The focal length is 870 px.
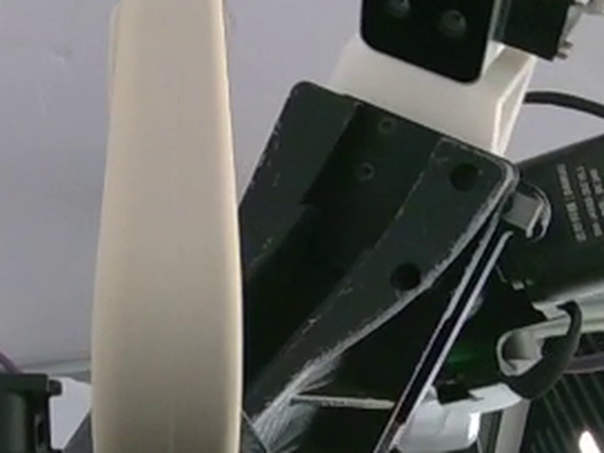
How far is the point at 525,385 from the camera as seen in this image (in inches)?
15.36

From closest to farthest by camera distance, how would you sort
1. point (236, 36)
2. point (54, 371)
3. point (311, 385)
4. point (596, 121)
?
point (311, 385) → point (236, 36) → point (596, 121) → point (54, 371)

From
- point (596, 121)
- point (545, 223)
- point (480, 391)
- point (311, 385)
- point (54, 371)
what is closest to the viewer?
point (311, 385)

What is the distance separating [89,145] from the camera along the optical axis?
778mm

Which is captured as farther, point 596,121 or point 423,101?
point 596,121

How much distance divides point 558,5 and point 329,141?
7.2 centimetres

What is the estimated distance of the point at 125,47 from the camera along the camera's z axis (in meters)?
0.096

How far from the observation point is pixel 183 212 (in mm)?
79

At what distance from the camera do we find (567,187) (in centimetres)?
32.5

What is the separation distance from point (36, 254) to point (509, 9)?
66.6 cm

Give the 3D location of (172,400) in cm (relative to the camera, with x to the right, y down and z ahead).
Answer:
(-1.1, 1.4, 7.1)

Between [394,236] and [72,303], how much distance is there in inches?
27.54

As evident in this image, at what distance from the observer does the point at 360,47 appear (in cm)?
29.5

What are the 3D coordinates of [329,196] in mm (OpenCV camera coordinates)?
(8, -9, 271)

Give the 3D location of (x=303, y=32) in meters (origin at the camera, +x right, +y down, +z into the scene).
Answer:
(-0.001, -0.158, 0.741)

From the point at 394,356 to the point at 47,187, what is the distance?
60.1 cm

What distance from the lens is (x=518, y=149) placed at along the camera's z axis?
0.841 m

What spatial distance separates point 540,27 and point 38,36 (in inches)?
20.99

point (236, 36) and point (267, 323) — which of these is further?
point (236, 36)

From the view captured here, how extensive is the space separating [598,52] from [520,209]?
0.567 m

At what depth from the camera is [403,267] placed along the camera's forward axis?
0.245m

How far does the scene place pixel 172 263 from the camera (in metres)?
0.075

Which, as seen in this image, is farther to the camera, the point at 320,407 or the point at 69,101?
the point at 69,101
